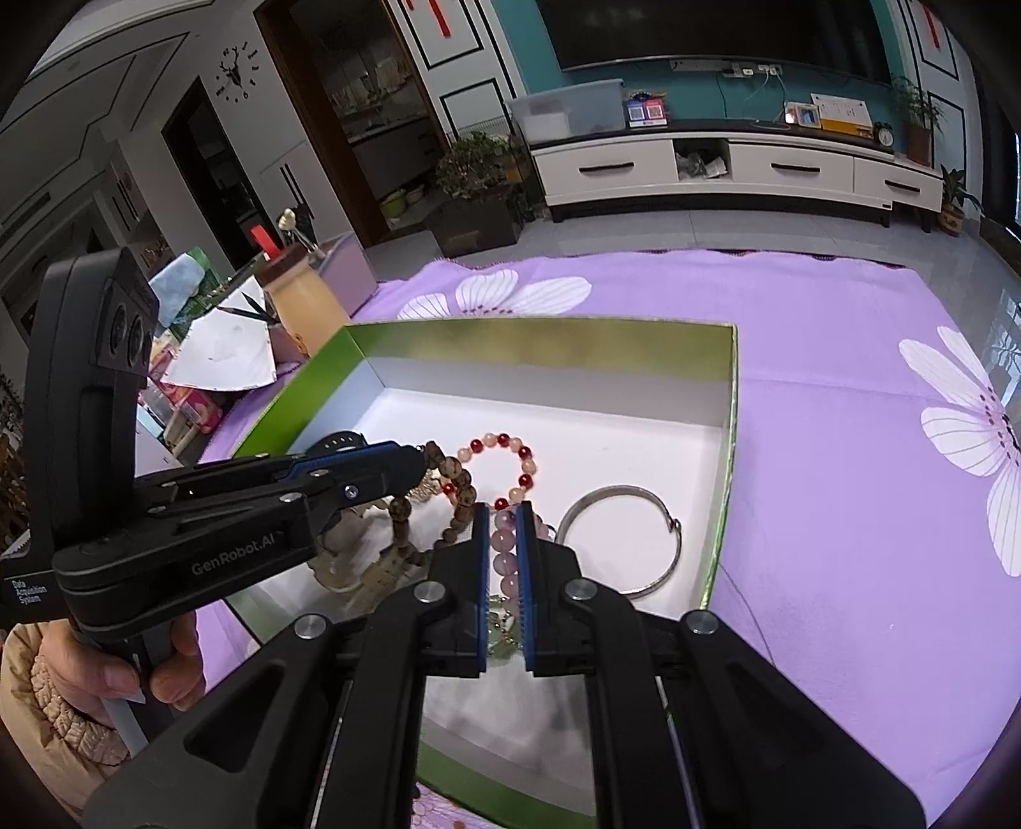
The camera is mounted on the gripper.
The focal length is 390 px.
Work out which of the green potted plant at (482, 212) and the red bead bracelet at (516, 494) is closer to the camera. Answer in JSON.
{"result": "red bead bracelet"}
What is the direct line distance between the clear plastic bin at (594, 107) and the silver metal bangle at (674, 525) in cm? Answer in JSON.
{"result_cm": 167.5}
